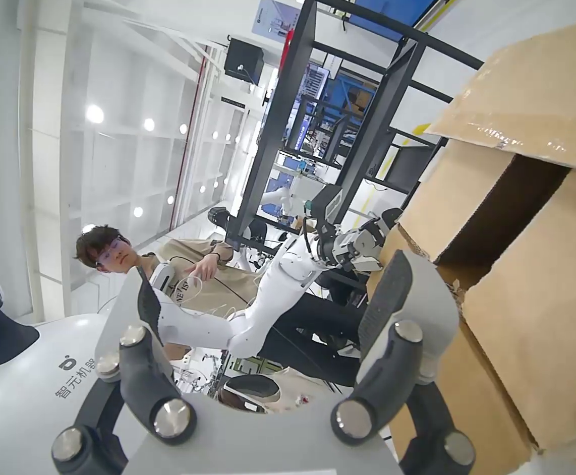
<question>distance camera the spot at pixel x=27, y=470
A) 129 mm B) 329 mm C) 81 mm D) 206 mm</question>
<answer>D) 206 mm</answer>
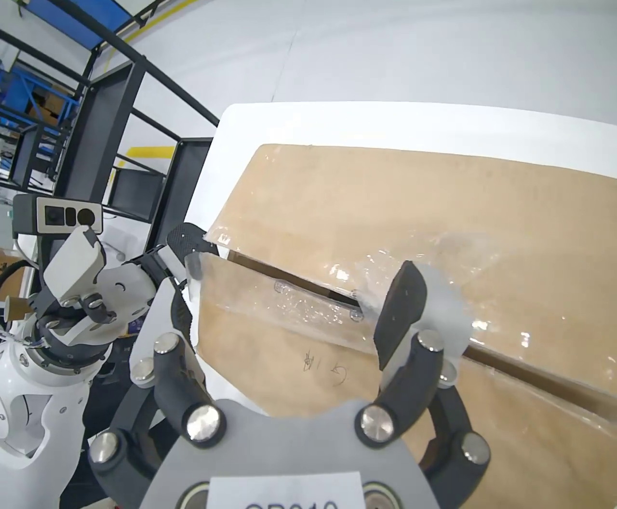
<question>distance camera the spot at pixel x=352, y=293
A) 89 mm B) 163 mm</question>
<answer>B) 163 mm</answer>
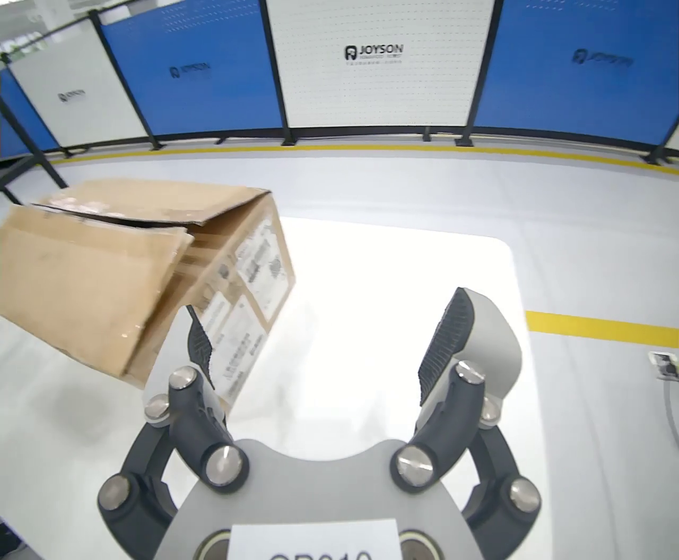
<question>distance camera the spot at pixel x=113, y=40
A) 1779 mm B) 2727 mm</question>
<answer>A) 1779 mm</answer>
